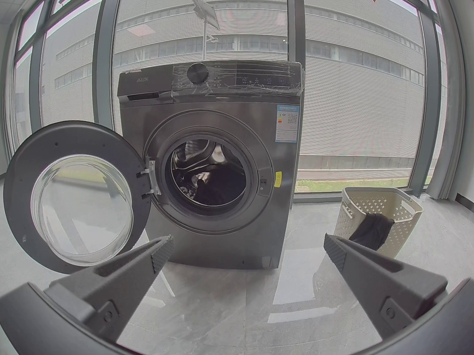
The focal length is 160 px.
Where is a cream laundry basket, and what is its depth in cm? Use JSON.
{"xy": [382, 202], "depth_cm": 69.7}
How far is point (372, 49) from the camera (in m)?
0.886
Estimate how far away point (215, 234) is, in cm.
57.9
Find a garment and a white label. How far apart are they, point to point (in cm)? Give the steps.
Garment: at (371, 234), depth ~ 46.7 cm
White label: at (287, 114), depth ~ 44.8 cm
Difference across the image ~ 54.8 cm
Depth difference = 46.7 - 44.8 = 1.9 cm
Straight-line distance = sqrt(difference across the image**2 + depth difference**2) = sqrt(54.8**2 + 1.9**2) = 54.8 cm
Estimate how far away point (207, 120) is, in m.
0.461
